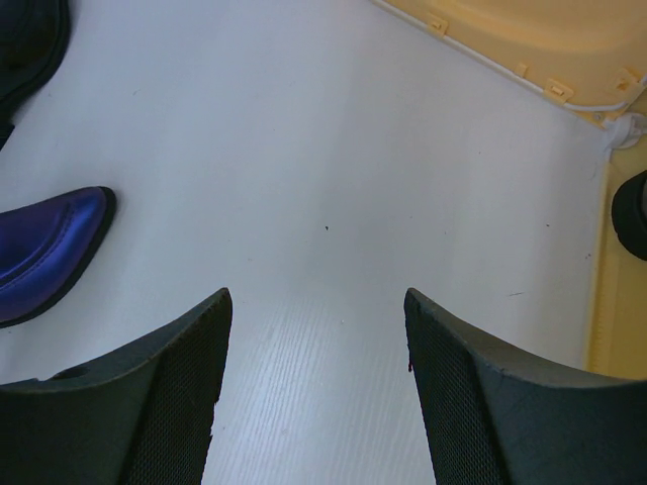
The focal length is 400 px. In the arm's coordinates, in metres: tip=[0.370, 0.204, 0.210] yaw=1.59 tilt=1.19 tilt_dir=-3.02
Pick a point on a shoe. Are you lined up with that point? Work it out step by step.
Shoe: pixel (51, 237)
Where the gripper would land if lowered straight down: (374, 337)
Error right in the picture ≈ -0.304 m
Error up in the picture ≈ 0.098 m
Picture right, in the arm's axes = (cos(yaw), sin(yaw)) = (cos(1.59), sin(1.59)) = (-0.019, 1.000)
Picture up, in the arm's axes = (-sin(yaw), cos(yaw)) = (-1.000, -0.019)
Move = error right × picture right + error up × picture up = -0.304 × (-0.019, 1.000) + 0.098 × (-1.000, -0.019) = (-0.092, -0.306) m
Target = tip + move = (0.370, 0.204) + (-0.092, -0.306) = (0.278, -0.102) m
Distance to move = √((-0.092)² + (-0.306)²) = 0.320 m
Lined up (within 0.02 m)? 0.320 ≥ 0.02, so no
